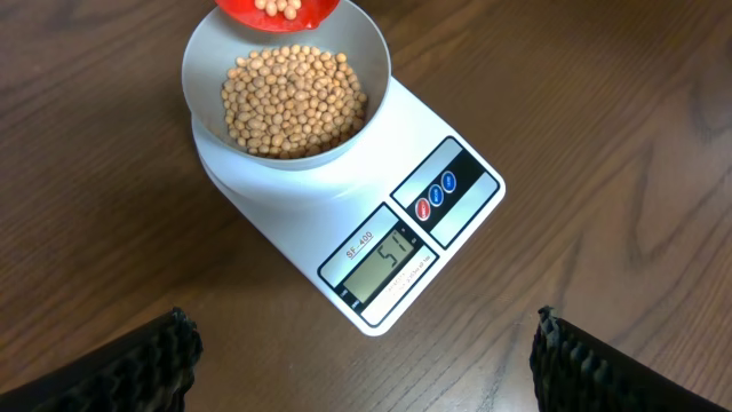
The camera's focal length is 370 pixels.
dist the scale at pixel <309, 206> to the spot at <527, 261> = 0.168 m.
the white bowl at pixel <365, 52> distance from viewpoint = 0.242 m.
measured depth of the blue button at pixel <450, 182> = 0.273 m.
